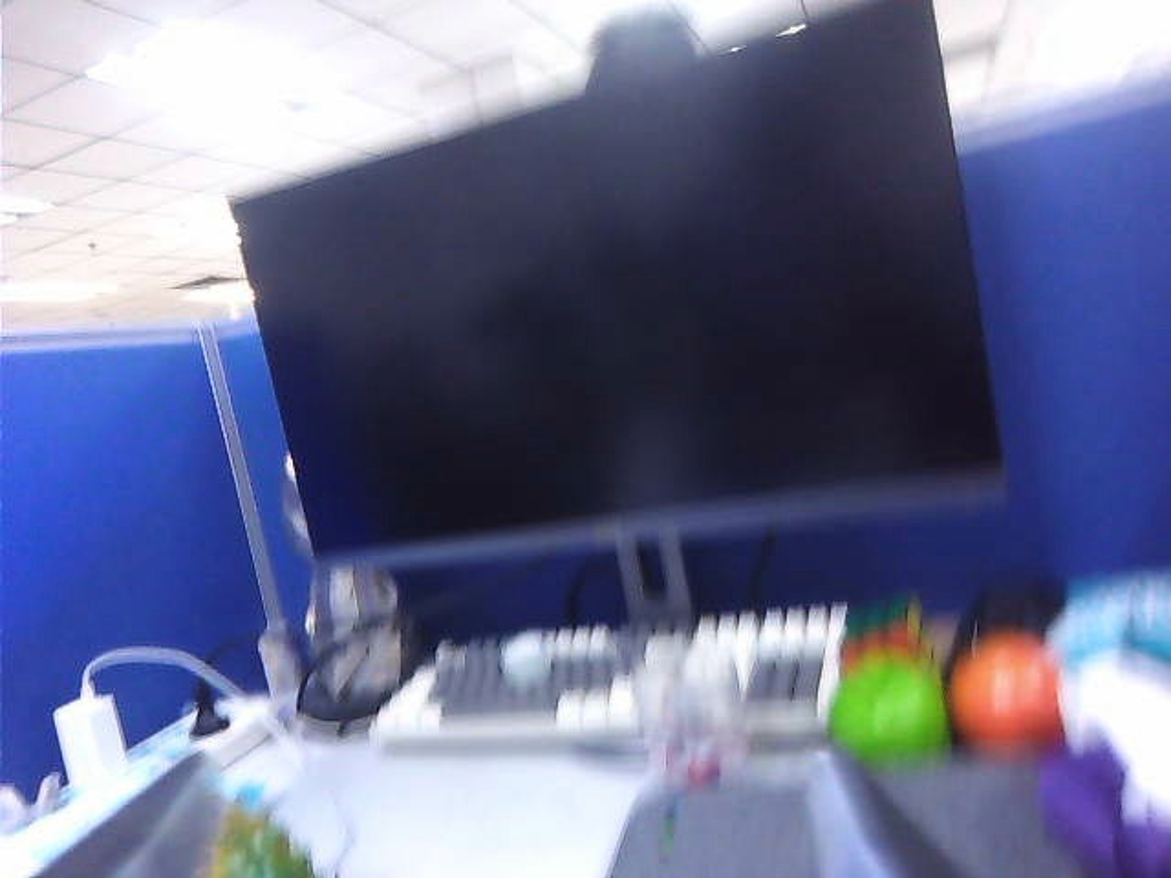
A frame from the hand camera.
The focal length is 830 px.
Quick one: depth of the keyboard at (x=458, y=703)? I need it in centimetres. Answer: Roughly 79.8 cm
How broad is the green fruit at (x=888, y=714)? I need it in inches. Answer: Roughly 3.0 in
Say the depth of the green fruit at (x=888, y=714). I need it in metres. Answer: Roughly 0.565 m
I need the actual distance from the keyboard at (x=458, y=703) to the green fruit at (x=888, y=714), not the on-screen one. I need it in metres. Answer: Roughly 0.409 m
